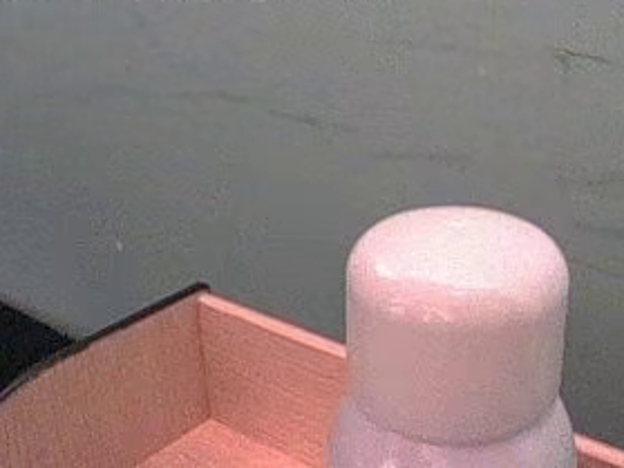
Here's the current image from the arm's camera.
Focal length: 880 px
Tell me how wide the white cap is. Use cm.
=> 3.0
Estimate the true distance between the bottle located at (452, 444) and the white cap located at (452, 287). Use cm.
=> 2.4
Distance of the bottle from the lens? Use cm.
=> 12.4
